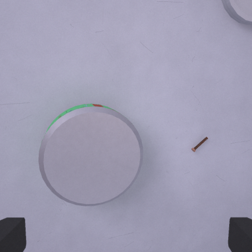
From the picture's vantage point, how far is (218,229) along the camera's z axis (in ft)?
0.902

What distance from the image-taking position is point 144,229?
250 mm

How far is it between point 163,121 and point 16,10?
160 mm

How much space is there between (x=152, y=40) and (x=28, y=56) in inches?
4.37

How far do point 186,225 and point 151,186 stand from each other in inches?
2.70

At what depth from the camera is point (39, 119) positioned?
0.671 ft

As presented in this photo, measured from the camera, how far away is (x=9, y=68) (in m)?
0.192

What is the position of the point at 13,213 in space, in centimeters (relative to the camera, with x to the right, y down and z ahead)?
(-10.2, 8.0, 21.4)

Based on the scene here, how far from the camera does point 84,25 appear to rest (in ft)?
0.655

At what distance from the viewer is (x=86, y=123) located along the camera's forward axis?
0.180m

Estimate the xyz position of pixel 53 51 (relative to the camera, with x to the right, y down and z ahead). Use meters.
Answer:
(-0.061, -0.064, 0.198)

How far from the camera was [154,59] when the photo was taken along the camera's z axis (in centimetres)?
21.9

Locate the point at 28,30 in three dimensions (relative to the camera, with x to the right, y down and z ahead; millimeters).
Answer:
(-79, -78, 190)

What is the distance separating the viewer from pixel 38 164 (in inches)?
8.31

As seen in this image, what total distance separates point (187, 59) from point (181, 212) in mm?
167

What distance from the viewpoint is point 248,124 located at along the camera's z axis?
25.8 centimetres
